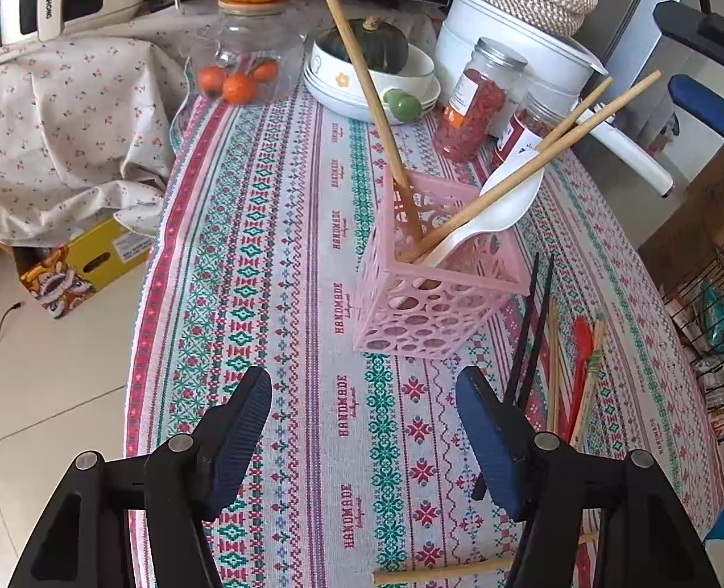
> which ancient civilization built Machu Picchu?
The Inca built Machu Picchu in the 15th century.
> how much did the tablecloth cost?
Can't tell from the photo.
> how far apart the pink perforated utensil holder at (433, 292) and the white pot at (518, 42)
I'd say 35.6 cm.
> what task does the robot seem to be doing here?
It looks like it's sorting chopsticks and spoons into a holder on the table.
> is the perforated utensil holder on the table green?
No, it's pink.
